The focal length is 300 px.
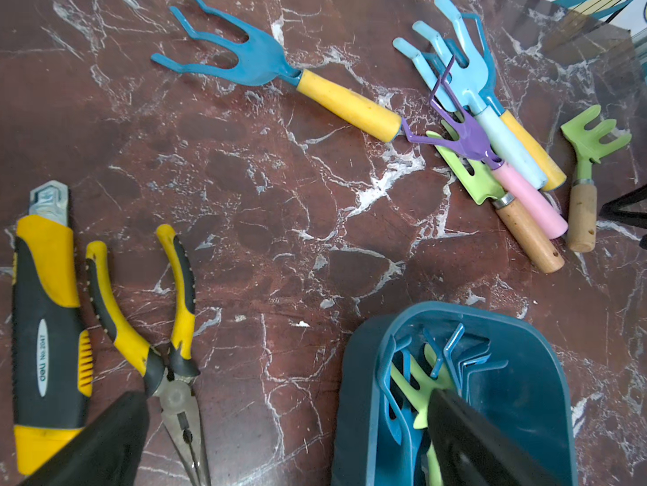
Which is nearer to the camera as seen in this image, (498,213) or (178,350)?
(178,350)

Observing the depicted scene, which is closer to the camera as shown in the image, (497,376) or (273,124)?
(273,124)

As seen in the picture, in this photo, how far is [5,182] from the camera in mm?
166

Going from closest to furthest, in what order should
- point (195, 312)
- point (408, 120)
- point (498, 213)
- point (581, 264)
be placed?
point (195, 312)
point (408, 120)
point (498, 213)
point (581, 264)

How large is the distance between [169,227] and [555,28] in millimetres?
606

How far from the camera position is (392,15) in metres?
0.344

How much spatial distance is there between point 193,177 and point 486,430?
0.217m

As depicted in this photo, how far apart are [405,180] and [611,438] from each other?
33.6 centimetres

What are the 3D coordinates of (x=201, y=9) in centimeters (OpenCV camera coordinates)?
(-10.9, -19.3, 24.6)

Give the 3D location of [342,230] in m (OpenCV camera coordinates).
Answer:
(0.014, -0.010, 0.266)

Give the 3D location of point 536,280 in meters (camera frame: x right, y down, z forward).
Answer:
(0.227, 0.037, 0.358)

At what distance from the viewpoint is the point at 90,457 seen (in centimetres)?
6.4

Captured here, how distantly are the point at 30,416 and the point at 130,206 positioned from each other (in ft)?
0.406

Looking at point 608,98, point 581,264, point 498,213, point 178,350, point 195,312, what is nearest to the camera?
point 178,350

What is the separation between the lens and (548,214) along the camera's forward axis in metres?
0.348

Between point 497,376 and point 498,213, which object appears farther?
point 498,213

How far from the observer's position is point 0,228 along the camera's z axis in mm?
162

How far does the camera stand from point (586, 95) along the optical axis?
18.82 inches

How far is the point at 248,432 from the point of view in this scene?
0.205 meters

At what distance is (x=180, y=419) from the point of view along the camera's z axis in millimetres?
179

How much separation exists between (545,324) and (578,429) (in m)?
0.098

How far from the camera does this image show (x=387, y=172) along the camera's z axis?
0.982 ft

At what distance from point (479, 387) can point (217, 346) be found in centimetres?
23.3
